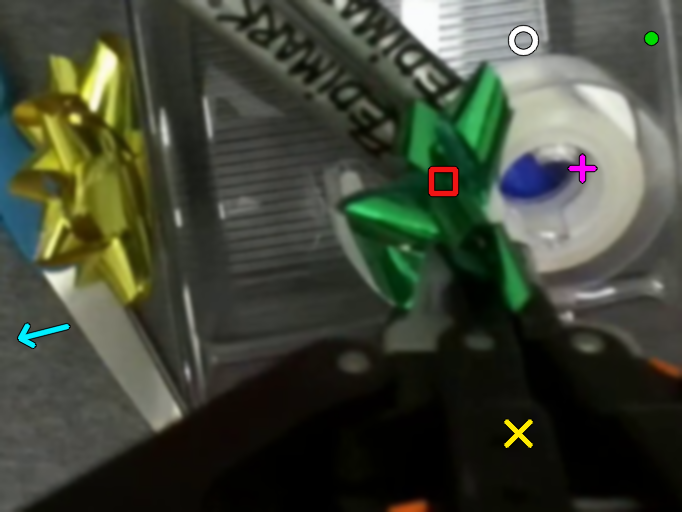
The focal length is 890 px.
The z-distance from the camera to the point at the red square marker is 6.5 inches.
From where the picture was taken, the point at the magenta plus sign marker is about 8.4 inches away.
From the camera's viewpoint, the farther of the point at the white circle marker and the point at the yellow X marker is the point at the white circle marker.
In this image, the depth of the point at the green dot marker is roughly 10.6 inches.
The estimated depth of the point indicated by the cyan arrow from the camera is 10.4 inches.
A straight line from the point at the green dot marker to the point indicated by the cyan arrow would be 8.2 inches long.
